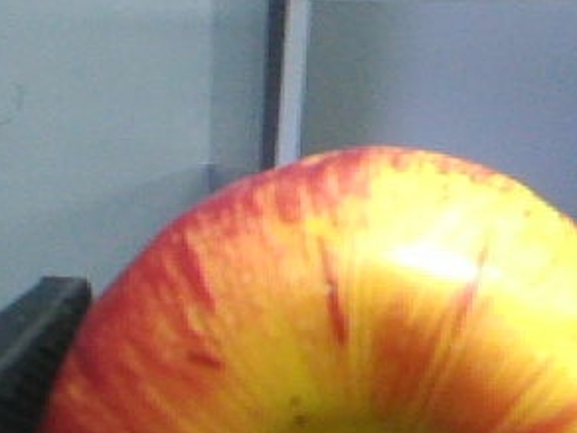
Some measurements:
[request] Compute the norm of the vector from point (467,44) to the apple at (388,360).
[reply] 1.11 m.
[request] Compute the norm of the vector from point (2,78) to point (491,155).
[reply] 1.25 m.
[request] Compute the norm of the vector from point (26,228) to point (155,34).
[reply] 0.66 m.
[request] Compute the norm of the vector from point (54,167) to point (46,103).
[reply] 0.20 m.
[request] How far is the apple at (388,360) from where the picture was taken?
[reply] 0.09 m.
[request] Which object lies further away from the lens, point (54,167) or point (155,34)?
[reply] Point (155,34).
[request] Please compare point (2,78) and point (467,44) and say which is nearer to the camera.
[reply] Point (467,44).
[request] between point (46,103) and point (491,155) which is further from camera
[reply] Point (46,103).
